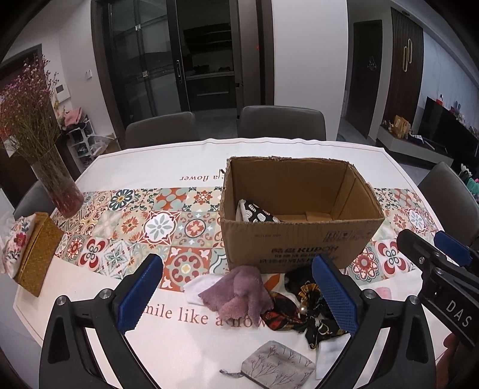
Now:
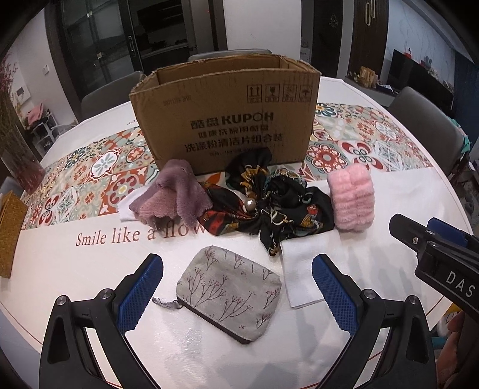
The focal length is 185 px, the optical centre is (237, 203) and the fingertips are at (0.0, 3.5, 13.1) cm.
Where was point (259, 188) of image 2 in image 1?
[313, 301]
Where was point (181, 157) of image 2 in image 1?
[253, 264]
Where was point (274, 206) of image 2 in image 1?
[320, 314]
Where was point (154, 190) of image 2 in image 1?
[229, 292]
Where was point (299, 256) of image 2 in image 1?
[329, 350]
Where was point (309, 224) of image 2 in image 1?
[342, 333]
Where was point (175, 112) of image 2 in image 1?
[262, 242]
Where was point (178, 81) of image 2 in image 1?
[273, 223]
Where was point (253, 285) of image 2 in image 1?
[297, 369]
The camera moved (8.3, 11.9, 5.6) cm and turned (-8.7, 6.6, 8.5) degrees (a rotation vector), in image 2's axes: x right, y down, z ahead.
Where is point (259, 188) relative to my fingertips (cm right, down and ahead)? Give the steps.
In image 1: (313, 301)
Lens distortion: too large to triangulate
Depth by eye ≈ 22.7 cm
Right of the camera = (x - centre x) × depth / focal length = (259 - 237) × 22.7 / 185 = 2.7 cm
Down from the camera = (y - centre y) × depth / focal length = (188 - 203) × 22.7 / 185 = -1.8 cm
Offset = (right, down, depth) - fingertips = (2.7, -1.8, 22.7) - (0.0, 3.5, 13.1) = (2.7, -5.3, 9.6) cm
Between the fingers? no
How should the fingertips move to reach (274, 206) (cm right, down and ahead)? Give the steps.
In image 1: (320, 314)
Lens distortion: too large to triangulate
Depth by eye ≈ 22.2 cm
Right of the camera = (x - centre x) × depth / focal length = (274 - 237) × 22.2 / 185 = 4.4 cm
Down from the camera = (y - centre y) × depth / focal length = (206 - 203) × 22.2 / 185 = 0.4 cm
Offset = (right, down, depth) - fingertips = (4.4, 0.4, 22.2) - (0.0, 3.5, 13.1) = (4.4, -3.1, 9.1) cm
Between the fingers? no
